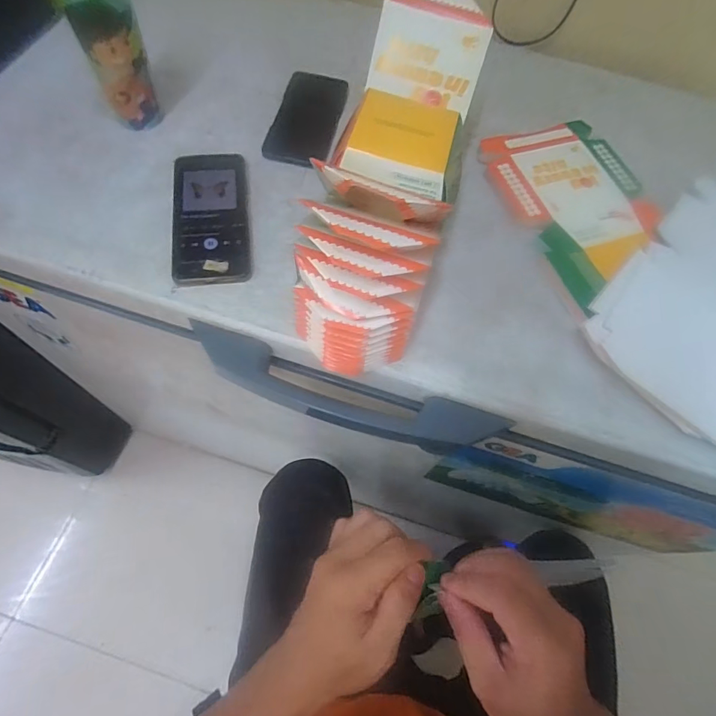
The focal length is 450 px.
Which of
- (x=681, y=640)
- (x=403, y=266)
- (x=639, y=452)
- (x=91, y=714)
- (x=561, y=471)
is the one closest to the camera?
(x=403, y=266)

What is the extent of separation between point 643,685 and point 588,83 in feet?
5.952

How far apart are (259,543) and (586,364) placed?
0.520 m

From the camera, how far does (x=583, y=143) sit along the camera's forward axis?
1.873ft

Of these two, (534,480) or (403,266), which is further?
(534,480)

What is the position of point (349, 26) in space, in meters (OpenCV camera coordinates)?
(-0.012, -0.454, 0.610)

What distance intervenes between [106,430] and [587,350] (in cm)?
103.4

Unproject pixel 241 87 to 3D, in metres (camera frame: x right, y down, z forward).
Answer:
(-0.151, -0.351, 0.577)

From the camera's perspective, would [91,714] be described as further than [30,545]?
No

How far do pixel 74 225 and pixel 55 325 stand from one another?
0.207m

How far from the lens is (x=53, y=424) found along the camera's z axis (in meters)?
0.886

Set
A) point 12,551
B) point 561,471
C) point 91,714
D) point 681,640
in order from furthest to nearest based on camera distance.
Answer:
point 681,640 > point 12,551 > point 91,714 > point 561,471

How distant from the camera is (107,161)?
518mm

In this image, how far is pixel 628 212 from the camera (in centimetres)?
52.4

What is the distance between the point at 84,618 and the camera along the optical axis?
1.074 meters

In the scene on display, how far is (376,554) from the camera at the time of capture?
0.302m

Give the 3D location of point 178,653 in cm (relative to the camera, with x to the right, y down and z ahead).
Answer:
(-41.4, 68.1, 102.4)

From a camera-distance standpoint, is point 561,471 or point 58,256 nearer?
point 58,256

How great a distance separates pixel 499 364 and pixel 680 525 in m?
0.355

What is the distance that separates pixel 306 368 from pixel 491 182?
0.322 m

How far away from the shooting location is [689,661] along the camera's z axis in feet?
4.713

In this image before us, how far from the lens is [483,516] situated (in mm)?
1054

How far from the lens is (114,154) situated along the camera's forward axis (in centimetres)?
52.3
